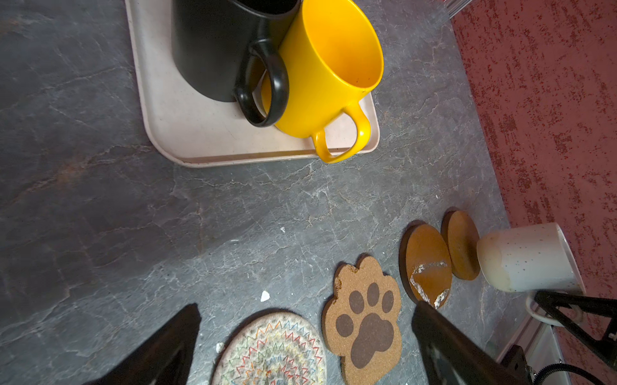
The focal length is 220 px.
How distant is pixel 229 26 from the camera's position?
0.138m

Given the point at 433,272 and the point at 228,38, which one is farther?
the point at 433,272

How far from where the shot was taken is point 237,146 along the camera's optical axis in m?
0.211

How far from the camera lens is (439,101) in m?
0.445

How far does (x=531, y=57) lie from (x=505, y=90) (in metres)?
0.070

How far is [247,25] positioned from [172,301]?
0.190 metres

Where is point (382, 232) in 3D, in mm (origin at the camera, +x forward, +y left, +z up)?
(293, -102, -53)

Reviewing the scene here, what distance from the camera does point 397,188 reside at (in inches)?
12.84

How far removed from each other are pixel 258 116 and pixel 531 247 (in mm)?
386

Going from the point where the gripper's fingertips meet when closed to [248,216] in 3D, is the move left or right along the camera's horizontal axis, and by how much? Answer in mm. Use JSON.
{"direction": "left", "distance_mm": 54}

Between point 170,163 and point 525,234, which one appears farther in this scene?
point 525,234

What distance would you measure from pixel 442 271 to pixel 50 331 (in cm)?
41.0

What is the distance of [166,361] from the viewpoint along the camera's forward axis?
0.074 meters

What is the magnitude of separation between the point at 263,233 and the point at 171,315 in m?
0.091

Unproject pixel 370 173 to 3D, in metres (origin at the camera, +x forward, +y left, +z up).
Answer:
(0.303, -0.089, 0.022)

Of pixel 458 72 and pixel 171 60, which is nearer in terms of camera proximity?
pixel 171 60

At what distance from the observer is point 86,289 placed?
0.471 feet

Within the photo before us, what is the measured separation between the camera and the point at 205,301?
6.94 inches

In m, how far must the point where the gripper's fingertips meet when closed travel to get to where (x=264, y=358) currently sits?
0.126

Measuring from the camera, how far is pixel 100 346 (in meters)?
0.142

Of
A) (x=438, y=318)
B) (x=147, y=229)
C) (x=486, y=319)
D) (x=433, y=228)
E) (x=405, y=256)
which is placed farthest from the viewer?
(x=486, y=319)

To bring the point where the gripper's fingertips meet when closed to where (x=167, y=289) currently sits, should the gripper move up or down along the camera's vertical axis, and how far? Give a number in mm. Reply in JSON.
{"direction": "down", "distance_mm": 19}

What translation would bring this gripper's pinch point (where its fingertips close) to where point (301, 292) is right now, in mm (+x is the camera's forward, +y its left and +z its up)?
(125, 4, -45)

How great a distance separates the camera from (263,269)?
20.4 cm

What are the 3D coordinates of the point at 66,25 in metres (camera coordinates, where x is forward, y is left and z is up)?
(0.164, 0.181, 0.117)

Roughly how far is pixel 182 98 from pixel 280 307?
0.199m

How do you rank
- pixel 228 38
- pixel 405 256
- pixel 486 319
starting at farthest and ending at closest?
1. pixel 486 319
2. pixel 405 256
3. pixel 228 38
